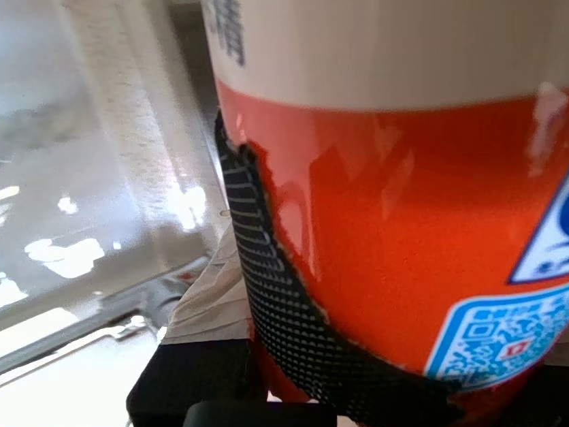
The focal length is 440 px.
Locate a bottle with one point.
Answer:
[441,204]

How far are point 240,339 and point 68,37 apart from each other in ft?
1.256

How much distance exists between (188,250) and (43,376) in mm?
157

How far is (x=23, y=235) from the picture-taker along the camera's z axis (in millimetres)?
416

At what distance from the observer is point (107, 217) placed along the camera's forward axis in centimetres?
43.7

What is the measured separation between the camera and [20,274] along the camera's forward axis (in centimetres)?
42.3

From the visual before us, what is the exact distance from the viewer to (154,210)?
438mm

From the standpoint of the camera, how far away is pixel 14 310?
429mm

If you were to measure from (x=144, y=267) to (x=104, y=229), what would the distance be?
0.053 metres

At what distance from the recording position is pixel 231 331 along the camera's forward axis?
9.1 cm

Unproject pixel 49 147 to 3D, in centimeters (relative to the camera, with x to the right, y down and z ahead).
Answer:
(-20.2, -5.7, 40.4)

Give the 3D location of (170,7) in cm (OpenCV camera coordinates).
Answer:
(-8.4, -15.3, 33.9)

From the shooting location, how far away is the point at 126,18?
1.173 ft

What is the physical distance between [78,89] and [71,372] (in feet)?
0.789

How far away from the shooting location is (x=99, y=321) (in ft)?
1.318
